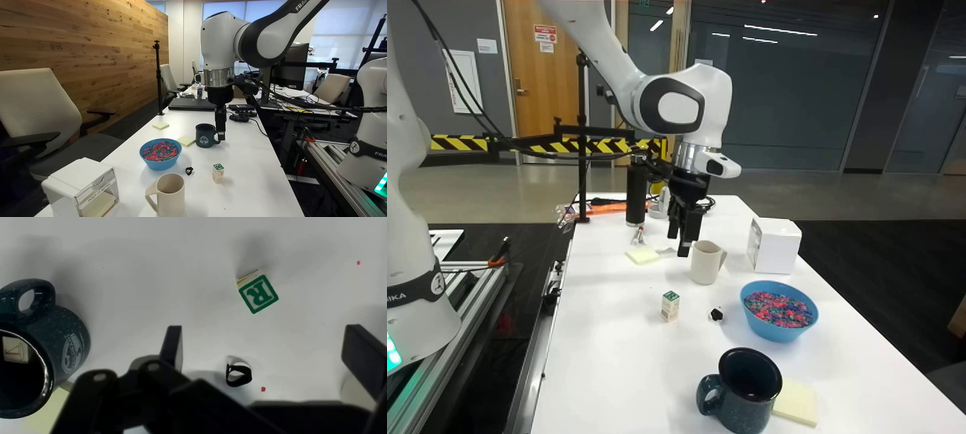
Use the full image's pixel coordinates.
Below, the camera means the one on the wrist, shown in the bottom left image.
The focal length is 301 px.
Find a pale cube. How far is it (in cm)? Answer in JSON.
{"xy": [15, 349], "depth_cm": 34.6}
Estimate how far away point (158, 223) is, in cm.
34.3
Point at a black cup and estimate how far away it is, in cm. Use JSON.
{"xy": [64, 331], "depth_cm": 33.8}
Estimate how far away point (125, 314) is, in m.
0.373
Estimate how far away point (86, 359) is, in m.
0.392
